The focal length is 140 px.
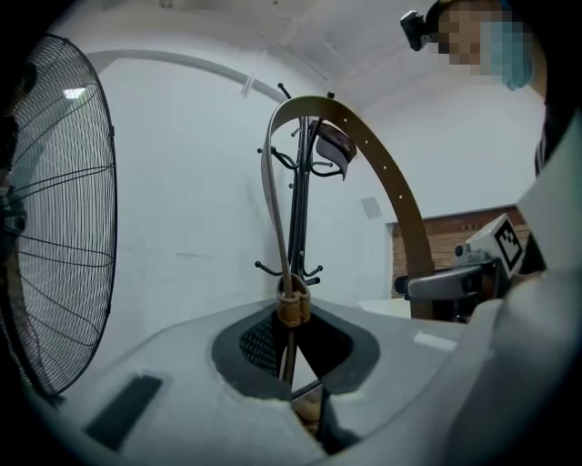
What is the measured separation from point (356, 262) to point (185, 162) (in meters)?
1.30

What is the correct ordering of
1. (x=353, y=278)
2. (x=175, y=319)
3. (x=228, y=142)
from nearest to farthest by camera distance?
(x=175, y=319), (x=228, y=142), (x=353, y=278)

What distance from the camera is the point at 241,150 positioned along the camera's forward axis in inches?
23.60

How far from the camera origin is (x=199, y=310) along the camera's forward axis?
0.44 m

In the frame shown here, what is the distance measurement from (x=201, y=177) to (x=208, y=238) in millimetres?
254

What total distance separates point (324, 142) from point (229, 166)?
42.9 centimetres

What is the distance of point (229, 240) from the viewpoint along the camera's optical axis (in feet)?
1.78

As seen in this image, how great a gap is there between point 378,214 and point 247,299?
1.29 m

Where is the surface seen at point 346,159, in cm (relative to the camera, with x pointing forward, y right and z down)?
(38.3, 17.3, -22.5)

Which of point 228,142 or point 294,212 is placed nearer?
point 294,212

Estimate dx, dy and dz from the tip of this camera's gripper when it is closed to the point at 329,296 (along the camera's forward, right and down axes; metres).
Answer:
(0.753, 0.250, 0.383)

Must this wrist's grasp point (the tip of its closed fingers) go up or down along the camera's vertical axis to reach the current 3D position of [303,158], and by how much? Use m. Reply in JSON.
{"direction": "up", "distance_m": 0.291}

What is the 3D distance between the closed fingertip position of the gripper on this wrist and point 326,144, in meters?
0.42

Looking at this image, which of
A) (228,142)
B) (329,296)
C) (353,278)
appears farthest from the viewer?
(353,278)

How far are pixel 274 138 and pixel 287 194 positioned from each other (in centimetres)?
35.4

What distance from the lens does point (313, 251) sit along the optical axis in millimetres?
805

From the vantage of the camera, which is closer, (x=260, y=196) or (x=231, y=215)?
(x=231, y=215)

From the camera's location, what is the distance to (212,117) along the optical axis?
0.51m

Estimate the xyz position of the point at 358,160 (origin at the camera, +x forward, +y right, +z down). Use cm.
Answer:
(132.5, 73.9, -78.6)

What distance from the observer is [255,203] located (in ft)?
2.06

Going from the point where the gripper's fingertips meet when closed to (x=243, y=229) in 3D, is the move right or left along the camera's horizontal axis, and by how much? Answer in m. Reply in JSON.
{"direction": "left", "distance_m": 0.219}

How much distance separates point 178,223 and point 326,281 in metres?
0.86

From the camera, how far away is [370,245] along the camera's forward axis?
1201mm

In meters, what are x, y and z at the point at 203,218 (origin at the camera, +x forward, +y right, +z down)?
(0.489, -0.350, -0.052)

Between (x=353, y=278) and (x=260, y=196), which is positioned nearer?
(x=260, y=196)

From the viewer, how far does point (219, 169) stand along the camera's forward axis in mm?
536

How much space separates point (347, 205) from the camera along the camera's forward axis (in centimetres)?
108.2
